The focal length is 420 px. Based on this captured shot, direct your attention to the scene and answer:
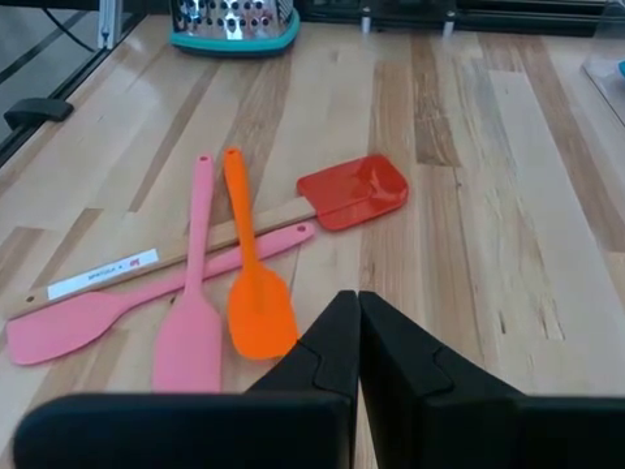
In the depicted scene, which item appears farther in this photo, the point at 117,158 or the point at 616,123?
the point at 616,123

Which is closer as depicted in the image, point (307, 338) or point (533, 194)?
point (307, 338)

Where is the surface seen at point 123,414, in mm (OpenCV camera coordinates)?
(-15, 14, 34)

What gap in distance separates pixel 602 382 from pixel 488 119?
26.9 cm

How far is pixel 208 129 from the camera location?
1.341 ft

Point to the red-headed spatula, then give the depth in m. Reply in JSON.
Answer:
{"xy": [350, 192], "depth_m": 0.340}

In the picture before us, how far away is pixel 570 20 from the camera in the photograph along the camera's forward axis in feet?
1.785

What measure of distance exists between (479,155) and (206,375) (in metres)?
0.296

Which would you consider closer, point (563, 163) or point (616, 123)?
point (563, 163)

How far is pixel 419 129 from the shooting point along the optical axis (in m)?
0.408

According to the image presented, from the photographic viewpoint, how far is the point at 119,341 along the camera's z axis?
260 millimetres

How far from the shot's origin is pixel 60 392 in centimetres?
23.9

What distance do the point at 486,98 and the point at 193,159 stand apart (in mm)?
308

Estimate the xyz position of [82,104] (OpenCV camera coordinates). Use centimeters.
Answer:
(-23.7, -13.4, 43.8)

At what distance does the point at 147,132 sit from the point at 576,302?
38.5 cm

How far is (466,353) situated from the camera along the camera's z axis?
0.834 feet

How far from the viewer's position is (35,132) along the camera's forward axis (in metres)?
0.406

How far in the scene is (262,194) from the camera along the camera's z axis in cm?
34.8
